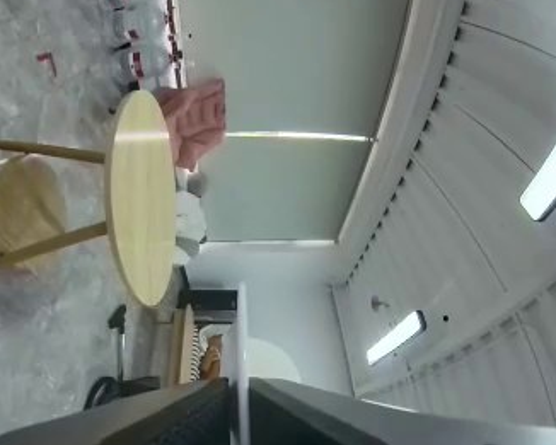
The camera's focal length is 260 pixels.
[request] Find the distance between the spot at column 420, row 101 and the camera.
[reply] approx. 7.5 ft
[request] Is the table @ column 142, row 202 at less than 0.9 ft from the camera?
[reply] nope
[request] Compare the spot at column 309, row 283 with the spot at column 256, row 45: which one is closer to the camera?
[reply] the spot at column 256, row 45
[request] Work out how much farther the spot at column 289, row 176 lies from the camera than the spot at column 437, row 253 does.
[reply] approx. 2.4 ft
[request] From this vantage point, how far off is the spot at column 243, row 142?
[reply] approx. 8.7 ft
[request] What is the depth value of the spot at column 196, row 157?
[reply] approx. 7.1 ft
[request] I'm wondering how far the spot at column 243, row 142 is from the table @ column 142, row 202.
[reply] approx. 7.4 ft
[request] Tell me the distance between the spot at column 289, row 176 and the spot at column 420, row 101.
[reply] approx. 5.1 ft
